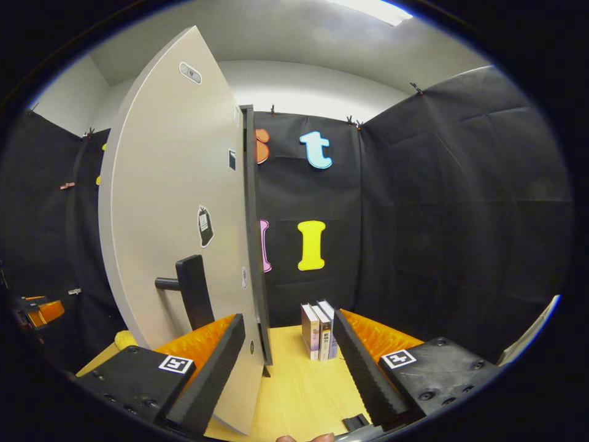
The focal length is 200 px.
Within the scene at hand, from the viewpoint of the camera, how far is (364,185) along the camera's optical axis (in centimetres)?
109.3

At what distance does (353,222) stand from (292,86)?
116.8 centimetres

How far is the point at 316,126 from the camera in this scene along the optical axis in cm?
104.3

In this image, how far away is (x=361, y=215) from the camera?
1116 mm

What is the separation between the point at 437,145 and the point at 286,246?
2.967ft

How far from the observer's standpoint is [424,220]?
27.82 inches

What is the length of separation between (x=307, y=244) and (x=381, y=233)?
1.332 ft

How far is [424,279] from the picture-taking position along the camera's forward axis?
0.678 metres

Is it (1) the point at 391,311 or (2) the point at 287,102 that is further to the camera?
(2) the point at 287,102

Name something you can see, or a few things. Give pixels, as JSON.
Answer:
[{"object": "cabinet door", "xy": [176, 202]}]

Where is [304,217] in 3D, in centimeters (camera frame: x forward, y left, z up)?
(102.1, -5.3, 2.4)

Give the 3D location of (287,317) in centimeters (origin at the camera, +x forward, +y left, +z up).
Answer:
(100.9, 3.3, -62.8)

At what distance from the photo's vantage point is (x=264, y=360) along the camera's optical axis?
1.471 feet

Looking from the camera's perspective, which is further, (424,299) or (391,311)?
(391,311)

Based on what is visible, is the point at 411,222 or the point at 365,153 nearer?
the point at 411,222

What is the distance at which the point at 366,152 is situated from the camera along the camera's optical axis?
106.5 cm

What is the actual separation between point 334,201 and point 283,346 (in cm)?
85.8

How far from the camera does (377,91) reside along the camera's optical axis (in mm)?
1286
